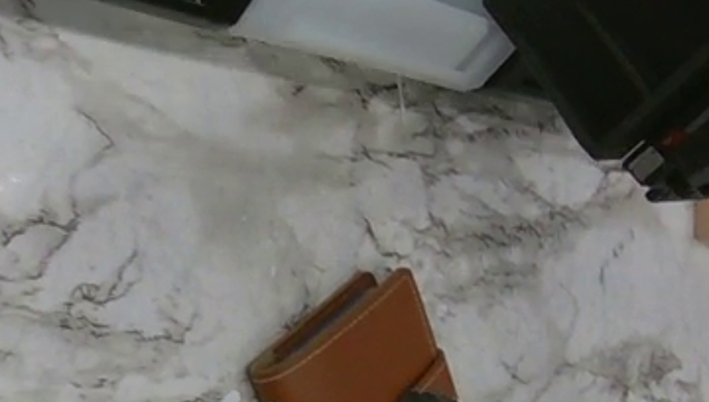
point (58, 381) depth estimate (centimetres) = 24.6
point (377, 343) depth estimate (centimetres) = 32.1
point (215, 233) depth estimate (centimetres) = 29.2
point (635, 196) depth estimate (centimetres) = 50.4
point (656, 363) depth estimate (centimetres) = 52.2
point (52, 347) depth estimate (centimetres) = 24.5
